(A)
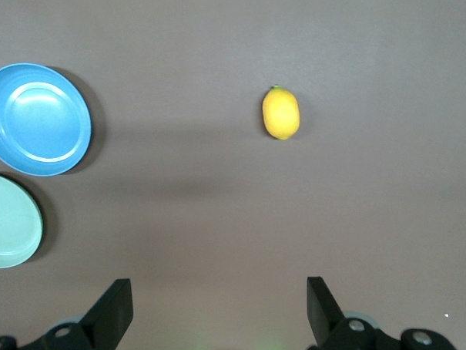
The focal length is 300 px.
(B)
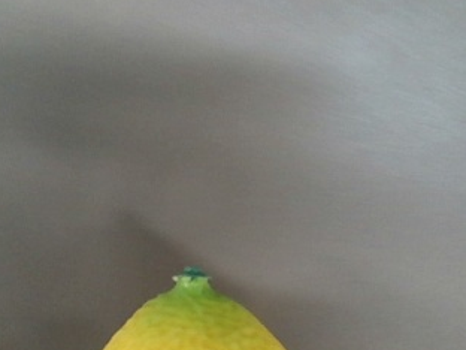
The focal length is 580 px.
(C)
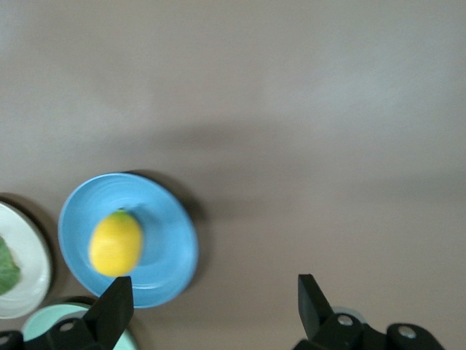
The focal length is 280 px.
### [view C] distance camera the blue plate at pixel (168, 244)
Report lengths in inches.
About 15.6 inches.

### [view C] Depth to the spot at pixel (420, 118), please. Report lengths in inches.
12.7 inches.

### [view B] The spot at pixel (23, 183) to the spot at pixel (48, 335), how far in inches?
Straight line: 2.5 inches.

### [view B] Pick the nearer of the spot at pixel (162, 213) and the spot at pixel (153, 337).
Going with the spot at pixel (153, 337).

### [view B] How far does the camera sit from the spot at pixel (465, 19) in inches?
Its depth is about 8.2 inches.

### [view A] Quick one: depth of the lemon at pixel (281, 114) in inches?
Approximately 18.9 inches.

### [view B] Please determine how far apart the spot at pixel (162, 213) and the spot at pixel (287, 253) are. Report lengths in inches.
About 2.0 inches.

